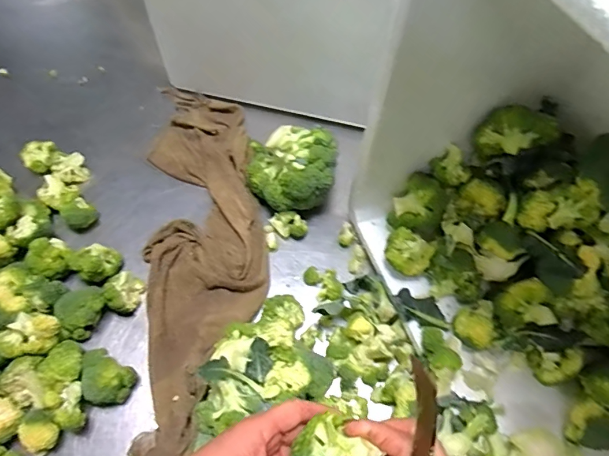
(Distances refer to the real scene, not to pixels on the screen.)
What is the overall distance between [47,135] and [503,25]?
63.3 cm

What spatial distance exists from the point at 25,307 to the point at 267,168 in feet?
1.105

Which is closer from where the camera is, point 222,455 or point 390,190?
point 222,455

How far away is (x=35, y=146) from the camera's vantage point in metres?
0.627

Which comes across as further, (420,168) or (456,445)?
(420,168)

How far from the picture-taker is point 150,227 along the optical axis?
1.999ft

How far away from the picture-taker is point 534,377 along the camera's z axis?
477 millimetres

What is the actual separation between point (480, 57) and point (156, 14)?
0.459m

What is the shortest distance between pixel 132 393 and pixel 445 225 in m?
0.414

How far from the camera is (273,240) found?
60.0 cm

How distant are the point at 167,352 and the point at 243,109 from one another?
40.0cm

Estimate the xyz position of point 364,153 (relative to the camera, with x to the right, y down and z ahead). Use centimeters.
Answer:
(6.7, -8.3, 49.0)

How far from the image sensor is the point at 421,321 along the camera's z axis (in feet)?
1.680

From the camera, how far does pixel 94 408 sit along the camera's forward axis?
49.1cm

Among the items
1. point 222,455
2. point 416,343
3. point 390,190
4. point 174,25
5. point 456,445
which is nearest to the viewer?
point 222,455

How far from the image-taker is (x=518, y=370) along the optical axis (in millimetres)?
488

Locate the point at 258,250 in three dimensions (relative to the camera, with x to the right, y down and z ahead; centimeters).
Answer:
(-6.1, 2.9, 58.2)

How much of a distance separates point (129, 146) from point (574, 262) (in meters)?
0.613

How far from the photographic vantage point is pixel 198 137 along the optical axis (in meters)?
0.678

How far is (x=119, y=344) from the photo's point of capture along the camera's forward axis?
1.735ft

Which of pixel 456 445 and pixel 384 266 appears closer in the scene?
pixel 456 445

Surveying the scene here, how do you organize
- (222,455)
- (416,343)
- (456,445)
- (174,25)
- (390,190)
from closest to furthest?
(222,455) → (456,445) → (416,343) → (390,190) → (174,25)

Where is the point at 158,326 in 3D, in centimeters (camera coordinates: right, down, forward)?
(-17.3, 11.7, 52.0)
